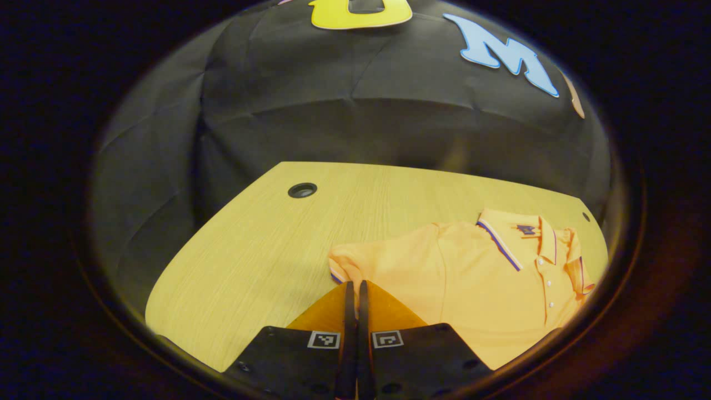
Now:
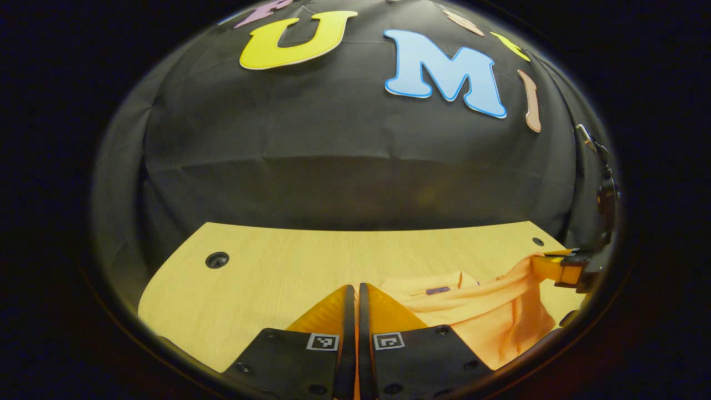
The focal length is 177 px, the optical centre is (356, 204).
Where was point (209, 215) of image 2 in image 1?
[284, 156]
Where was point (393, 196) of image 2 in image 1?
[476, 146]
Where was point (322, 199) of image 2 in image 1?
[411, 141]
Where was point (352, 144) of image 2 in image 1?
[440, 94]
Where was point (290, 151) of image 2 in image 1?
[381, 94]
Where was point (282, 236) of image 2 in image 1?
[376, 170]
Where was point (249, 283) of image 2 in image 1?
[349, 208]
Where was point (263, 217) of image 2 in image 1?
[346, 158]
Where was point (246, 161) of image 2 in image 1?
[332, 103]
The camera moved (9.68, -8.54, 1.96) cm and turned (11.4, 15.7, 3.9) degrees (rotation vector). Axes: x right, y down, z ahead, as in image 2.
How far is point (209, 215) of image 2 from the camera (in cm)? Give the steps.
In image 1: (284, 156)
Lens distortion: too large to triangulate
Estimated depth ≈ 43.0 cm
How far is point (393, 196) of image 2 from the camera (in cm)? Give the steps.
In image 1: (476, 146)
Lens distortion: too large to triangulate
Estimated depth ≈ 44.8 cm
